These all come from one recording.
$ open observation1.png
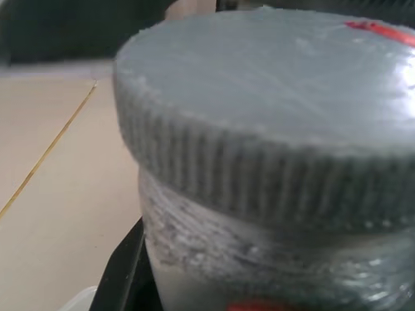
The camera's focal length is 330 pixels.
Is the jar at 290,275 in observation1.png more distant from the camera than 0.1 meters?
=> no
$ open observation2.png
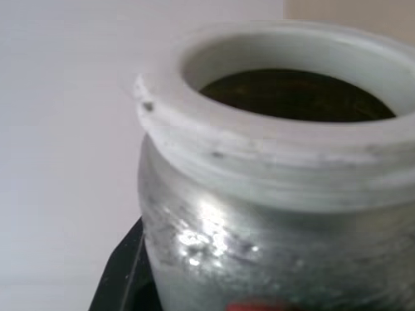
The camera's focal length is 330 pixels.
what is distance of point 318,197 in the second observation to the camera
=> 0.061 meters
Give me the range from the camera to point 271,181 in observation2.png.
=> 0.062 meters
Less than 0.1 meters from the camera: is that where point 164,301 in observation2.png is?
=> yes
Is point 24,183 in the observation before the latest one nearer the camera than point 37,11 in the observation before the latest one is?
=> no
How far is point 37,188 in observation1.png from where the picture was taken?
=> 0.380 meters
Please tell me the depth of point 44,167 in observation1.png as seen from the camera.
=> 0.412 meters
